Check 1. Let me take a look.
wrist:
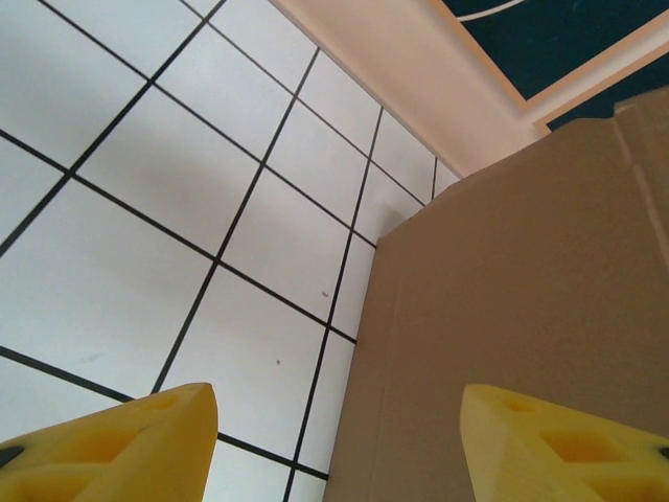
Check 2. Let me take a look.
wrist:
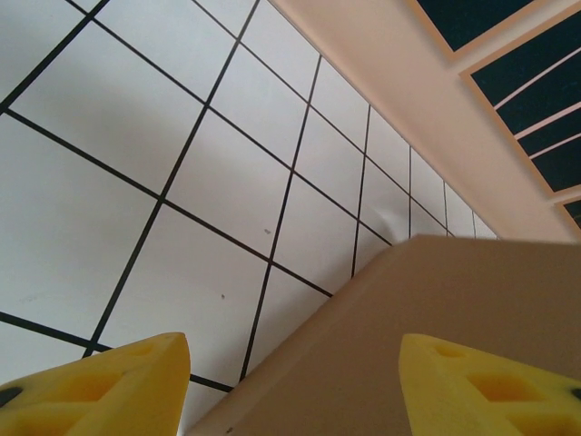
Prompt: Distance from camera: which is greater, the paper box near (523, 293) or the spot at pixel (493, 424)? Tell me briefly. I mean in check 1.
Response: The paper box near (523, 293), it's more distant.

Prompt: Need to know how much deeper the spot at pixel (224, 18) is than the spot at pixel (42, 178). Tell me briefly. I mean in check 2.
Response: It's 15.0 cm deeper.

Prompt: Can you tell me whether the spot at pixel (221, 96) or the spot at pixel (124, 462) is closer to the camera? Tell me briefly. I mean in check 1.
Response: The closer one is the spot at pixel (124, 462).

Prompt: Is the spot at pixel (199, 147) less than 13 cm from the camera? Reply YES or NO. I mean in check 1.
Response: NO.

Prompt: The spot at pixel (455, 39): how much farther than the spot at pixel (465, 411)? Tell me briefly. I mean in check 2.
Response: Just about 38.7 cm.

